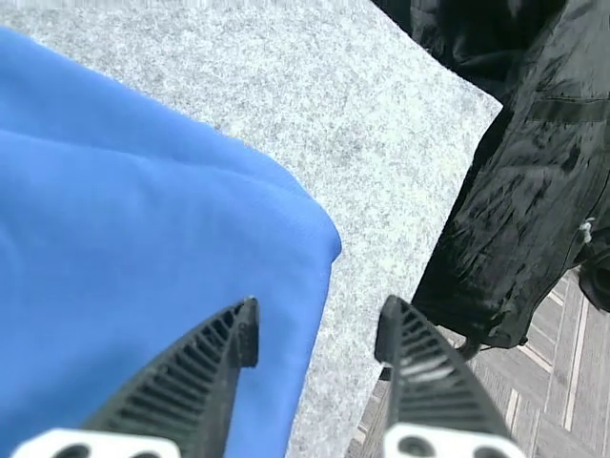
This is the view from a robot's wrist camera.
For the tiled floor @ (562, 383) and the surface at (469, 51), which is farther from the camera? the tiled floor @ (562, 383)
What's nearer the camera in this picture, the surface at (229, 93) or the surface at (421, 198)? the surface at (229, 93)
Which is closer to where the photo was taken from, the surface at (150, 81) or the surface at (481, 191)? the surface at (150, 81)
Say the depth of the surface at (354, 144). 0.268 m
